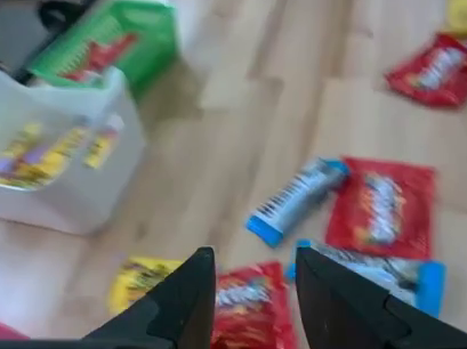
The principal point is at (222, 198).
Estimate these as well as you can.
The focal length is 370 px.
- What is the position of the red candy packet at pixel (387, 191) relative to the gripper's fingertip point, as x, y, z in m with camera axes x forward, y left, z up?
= (0.168, -0.114, 0.025)
